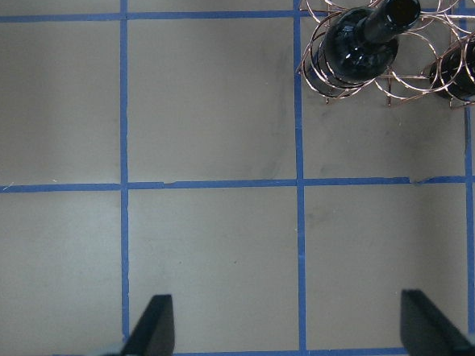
[request] The bottle at (357, 49), left or right of the fingertips, and how much?
[reply] 3.2 inches right.
[request] At what distance from the camera does the bottle at (357, 49) appear?
[reply] Around 13.5 inches.
